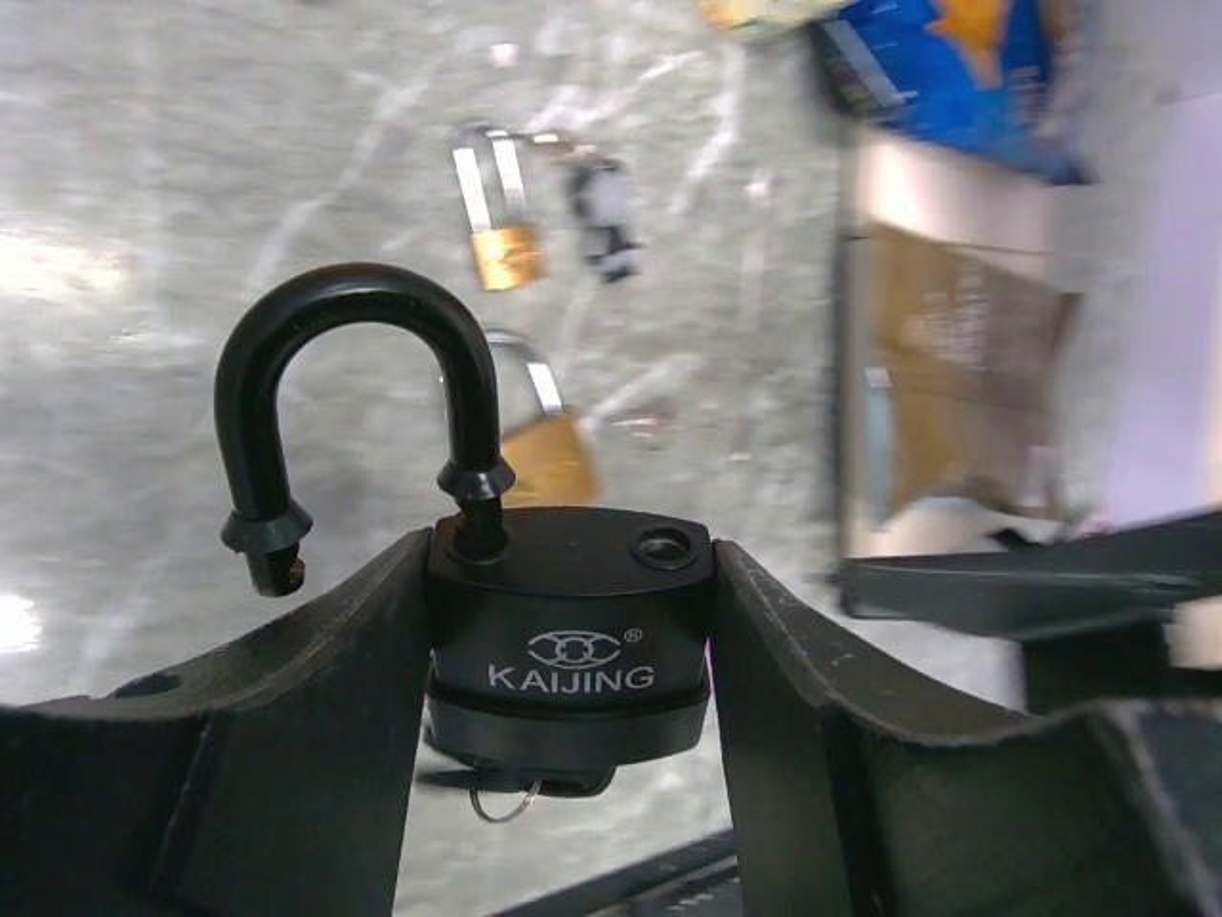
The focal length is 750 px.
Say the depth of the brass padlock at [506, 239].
About 0.340 m.

